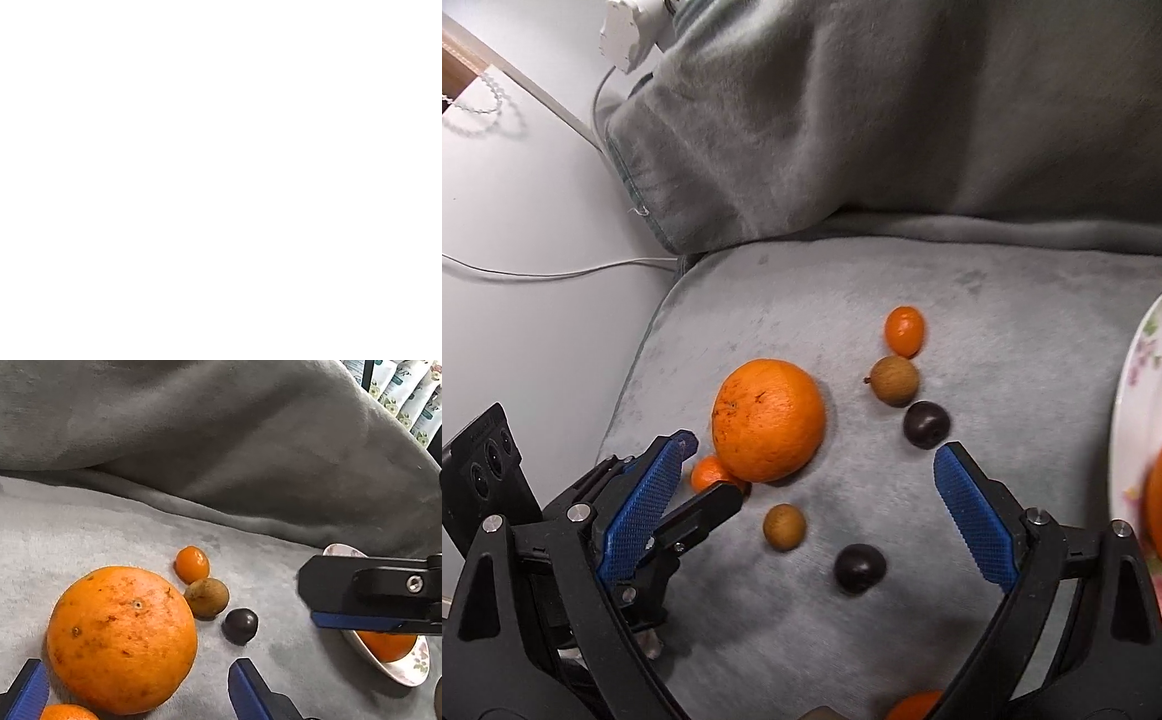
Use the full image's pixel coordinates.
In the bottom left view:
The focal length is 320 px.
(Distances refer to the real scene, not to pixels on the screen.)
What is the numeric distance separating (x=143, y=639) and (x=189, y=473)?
20.6cm

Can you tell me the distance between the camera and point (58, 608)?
13.0cm

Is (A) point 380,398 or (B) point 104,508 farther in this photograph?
(A) point 380,398

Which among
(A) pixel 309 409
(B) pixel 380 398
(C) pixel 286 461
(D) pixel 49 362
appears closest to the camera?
(D) pixel 49 362

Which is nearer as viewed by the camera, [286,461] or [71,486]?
[71,486]

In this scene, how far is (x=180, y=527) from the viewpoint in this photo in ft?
0.922

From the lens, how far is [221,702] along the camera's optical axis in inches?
6.76

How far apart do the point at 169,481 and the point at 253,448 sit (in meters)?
0.086

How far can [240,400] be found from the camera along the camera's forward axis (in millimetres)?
249

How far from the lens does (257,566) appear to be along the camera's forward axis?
294 mm

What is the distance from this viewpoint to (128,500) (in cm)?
27.3

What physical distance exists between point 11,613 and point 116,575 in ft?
0.223

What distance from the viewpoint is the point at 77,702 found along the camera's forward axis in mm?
130

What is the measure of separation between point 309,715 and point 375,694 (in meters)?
0.099

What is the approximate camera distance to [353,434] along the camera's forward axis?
0.298 metres

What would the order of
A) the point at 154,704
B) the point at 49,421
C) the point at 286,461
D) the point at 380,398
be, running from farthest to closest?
the point at 380,398 → the point at 286,461 → the point at 49,421 → the point at 154,704

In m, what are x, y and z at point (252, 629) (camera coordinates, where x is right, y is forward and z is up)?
(0.023, 0.211, -0.059)

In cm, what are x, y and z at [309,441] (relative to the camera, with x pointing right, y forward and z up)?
(9.0, 29.7, 9.5)

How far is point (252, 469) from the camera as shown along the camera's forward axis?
308 mm

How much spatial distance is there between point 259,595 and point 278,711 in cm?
18.2

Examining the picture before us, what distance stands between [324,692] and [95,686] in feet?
0.586

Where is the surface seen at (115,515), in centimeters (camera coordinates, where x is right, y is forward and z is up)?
(-8.3, 24.7, 2.0)
